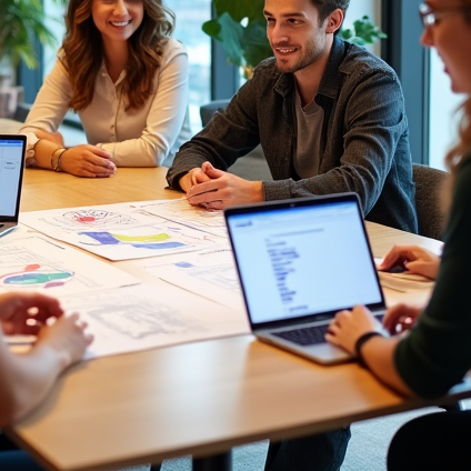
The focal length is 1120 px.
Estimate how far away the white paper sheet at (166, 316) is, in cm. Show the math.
Edges: (85, 353), (248, 325)
Actual size ≈ 27.4 cm
Apparent size = √((248 - 85)² + (353 - 325)²) = 165 px
Distance from the camera = focal length × actual size / apparent size = 1120 × 27.4 / 165 = 186.0 cm
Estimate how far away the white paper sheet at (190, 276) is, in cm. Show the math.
Edges: (145, 266), (244, 306)
Actual size ≈ 20.4 cm
Apparent size = √((244 - 145)² + (306 - 266)²) = 107 px
Distance from the camera = focal length × actual size / apparent size = 1120 × 20.4 / 107 = 213.5 cm
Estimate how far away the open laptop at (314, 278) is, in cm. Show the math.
Edges: (289, 200), (329, 365)
Actual size ≈ 27.5 cm
Apparent size = √((329 - 289)² + (365 - 200)²) = 170 px
Distance from the camera = focal length × actual size / apparent size = 1120 × 27.5 / 170 = 181.2 cm
